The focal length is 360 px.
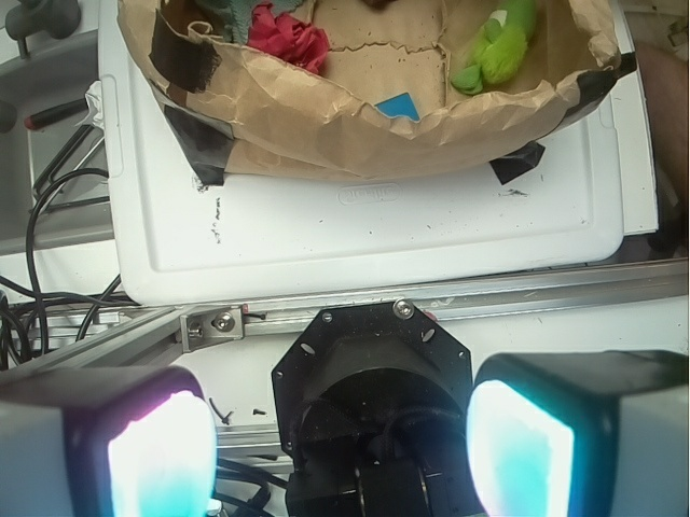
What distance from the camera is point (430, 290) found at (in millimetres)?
273

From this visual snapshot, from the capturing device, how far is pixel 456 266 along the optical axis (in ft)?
0.89

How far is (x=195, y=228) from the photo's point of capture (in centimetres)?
27.9

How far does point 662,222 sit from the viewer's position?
0.872 feet

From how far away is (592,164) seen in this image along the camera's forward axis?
10.61 inches

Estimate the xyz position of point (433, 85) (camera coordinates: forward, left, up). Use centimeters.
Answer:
(25.8, -7.9, 13.1)

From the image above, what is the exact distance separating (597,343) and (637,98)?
0.21 m

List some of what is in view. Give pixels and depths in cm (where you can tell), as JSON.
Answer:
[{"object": "white tray", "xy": [356, 227], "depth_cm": 27.6}, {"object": "blue block", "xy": [398, 107]}]

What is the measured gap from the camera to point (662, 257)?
265 millimetres

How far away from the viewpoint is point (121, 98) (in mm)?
276

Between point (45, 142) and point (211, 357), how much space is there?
237 millimetres

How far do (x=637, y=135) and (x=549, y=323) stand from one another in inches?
6.90

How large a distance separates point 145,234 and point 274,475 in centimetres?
21.3

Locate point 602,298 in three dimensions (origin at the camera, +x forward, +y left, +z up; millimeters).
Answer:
(268, -217, -29)

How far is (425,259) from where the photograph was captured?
271 millimetres
